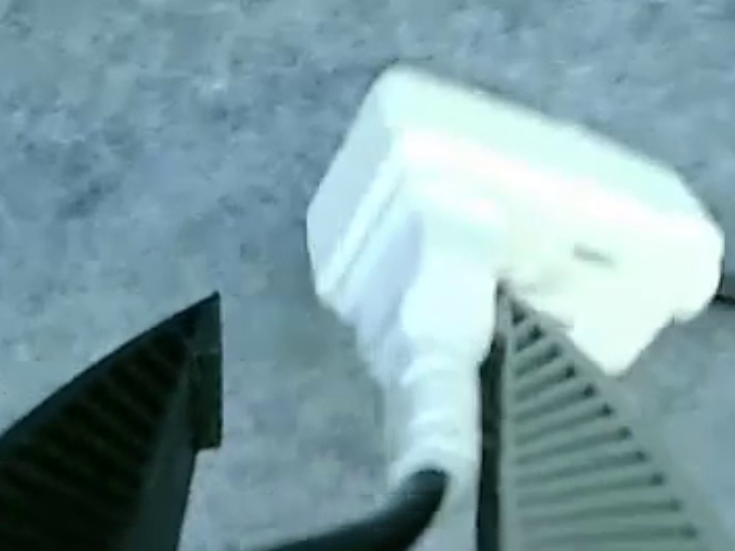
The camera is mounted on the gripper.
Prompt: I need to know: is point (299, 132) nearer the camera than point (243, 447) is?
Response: Yep.

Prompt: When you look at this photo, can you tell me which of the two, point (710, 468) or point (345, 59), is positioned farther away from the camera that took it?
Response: Point (710, 468).

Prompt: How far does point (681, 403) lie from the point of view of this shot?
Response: 6.5 in.

